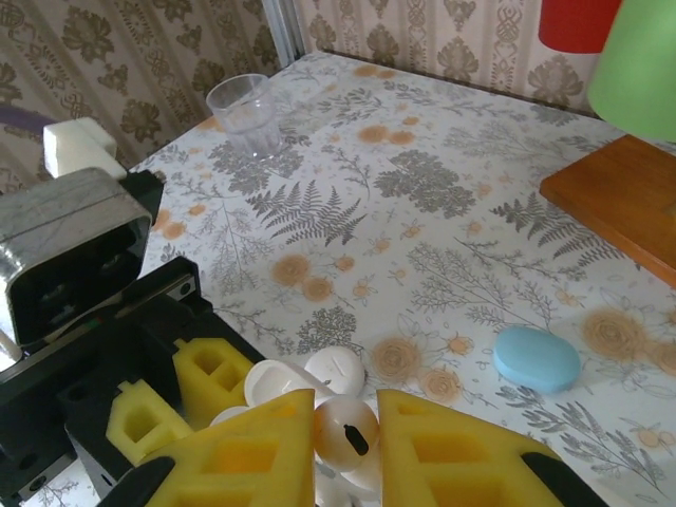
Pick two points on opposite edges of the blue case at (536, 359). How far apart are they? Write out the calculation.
Actual size ≈ 4.3 cm
Edges: (526, 386), (547, 332)
Size in pixels = √((547 − 526)² + (386 − 332)²) = 58 px
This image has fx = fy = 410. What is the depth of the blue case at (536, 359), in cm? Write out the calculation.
Distance = focal length × actual size ÷ size in pixels = 410 × 4.3 ÷ 58 = 30.4 cm
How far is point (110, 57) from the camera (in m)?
0.608
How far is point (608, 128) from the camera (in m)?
0.479
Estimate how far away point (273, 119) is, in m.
0.535
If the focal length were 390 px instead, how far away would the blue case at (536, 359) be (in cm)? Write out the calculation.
Distance = focal length × actual size ÷ size in pixels = 390 × 4.3 ÷ 58 = 28.9 cm
